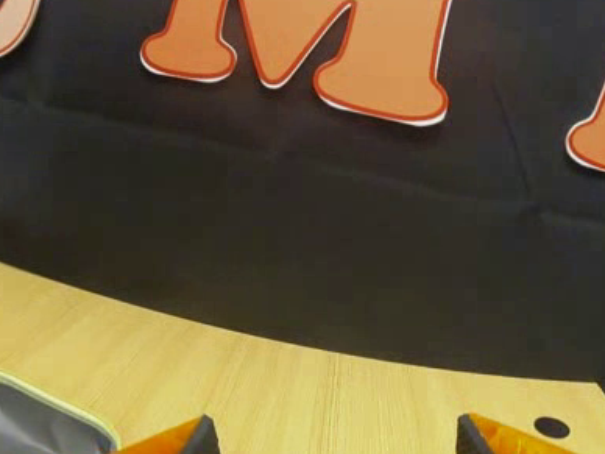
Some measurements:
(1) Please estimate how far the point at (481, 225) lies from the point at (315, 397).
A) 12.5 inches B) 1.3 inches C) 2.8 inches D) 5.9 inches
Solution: A
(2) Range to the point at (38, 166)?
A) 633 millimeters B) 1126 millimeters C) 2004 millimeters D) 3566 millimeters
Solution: A
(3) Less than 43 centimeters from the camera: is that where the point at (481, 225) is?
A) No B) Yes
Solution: A
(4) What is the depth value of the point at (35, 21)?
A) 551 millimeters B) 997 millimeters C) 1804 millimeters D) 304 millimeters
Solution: A
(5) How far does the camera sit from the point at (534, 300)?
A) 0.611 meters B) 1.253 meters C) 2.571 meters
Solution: A
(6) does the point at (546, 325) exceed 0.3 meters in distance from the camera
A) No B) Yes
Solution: B
